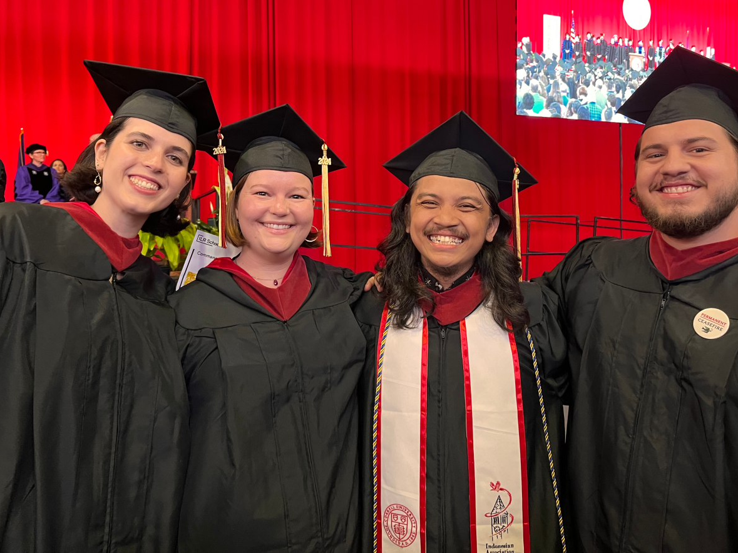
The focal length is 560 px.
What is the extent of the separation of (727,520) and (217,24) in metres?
8.41

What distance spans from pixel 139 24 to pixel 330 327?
733 centimetres

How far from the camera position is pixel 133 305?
6.33ft

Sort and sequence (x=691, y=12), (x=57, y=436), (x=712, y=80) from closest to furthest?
(x=57, y=436), (x=712, y=80), (x=691, y=12)

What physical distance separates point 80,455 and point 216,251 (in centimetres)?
121

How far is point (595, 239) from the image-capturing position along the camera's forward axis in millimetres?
2328

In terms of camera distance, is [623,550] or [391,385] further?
[391,385]

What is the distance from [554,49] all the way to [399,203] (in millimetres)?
7426

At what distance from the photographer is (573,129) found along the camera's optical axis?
1066 cm

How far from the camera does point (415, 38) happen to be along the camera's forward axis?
362 inches

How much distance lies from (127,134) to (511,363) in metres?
1.64

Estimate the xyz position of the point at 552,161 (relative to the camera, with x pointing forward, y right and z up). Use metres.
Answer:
(10.53, 3.47, 2.19)

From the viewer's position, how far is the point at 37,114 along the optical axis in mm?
7488

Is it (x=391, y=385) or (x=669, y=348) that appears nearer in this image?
(x=669, y=348)

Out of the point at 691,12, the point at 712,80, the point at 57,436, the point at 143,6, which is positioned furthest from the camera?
the point at 691,12

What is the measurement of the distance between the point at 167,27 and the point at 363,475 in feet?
25.0

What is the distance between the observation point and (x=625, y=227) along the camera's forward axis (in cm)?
1121

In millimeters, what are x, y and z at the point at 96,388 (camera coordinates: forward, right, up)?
(1761, -844, -348)

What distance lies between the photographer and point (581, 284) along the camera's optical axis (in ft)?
7.15

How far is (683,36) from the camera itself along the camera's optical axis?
9337 mm

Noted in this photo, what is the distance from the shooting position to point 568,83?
8658 mm

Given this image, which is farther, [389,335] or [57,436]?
[389,335]

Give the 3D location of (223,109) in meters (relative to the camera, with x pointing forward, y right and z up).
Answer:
(8.20, -2.11, 2.42)
